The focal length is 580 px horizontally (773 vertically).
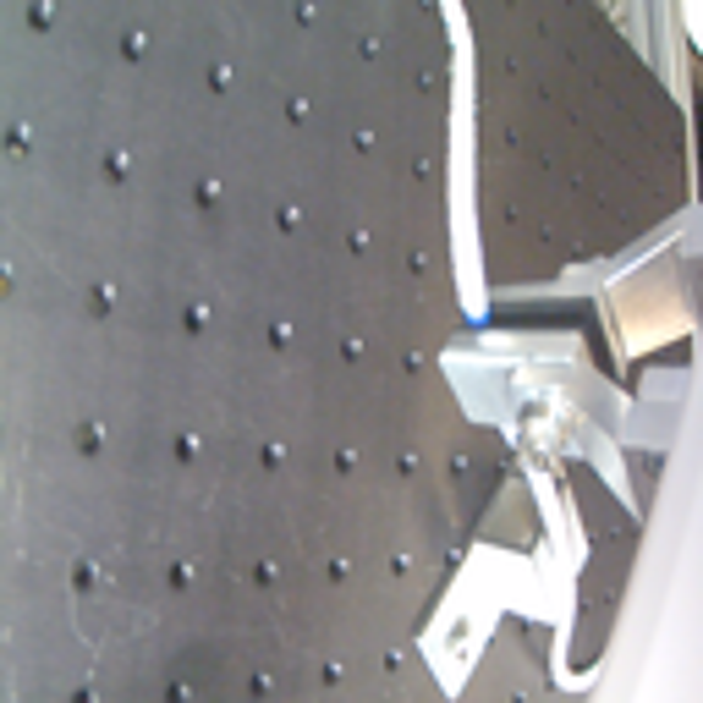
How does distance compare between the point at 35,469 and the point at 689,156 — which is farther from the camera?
the point at 689,156

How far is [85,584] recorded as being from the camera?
124 millimetres

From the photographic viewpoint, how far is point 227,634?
0.14 m

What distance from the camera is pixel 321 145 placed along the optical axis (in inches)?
6.50

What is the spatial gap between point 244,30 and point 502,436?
0.14 meters

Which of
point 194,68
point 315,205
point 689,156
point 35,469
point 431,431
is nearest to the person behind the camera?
point 35,469

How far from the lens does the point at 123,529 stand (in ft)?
0.42

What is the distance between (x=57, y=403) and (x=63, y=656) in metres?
0.04

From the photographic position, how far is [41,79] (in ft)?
0.39

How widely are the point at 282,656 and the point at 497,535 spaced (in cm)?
8.5

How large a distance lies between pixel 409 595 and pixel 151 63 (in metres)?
0.14

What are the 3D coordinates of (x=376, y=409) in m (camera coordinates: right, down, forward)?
(0.009, 0.013, 0.174)

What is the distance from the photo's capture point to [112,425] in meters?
0.13

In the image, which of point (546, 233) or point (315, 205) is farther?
point (546, 233)

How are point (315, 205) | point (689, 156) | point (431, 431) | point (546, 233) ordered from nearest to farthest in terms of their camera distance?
point (315, 205)
point (431, 431)
point (546, 233)
point (689, 156)

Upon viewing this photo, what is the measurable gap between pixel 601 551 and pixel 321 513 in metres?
0.17

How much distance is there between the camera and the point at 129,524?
130mm

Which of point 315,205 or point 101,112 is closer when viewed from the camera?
point 101,112

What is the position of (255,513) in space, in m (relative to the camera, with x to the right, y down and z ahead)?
(-0.024, 0.033, 0.150)

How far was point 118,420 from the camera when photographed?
0.13 meters

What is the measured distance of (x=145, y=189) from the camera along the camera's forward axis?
0.13 metres

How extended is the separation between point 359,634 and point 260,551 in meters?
0.04

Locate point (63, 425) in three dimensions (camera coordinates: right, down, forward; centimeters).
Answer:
(-6.5, 1.3, 12.1)
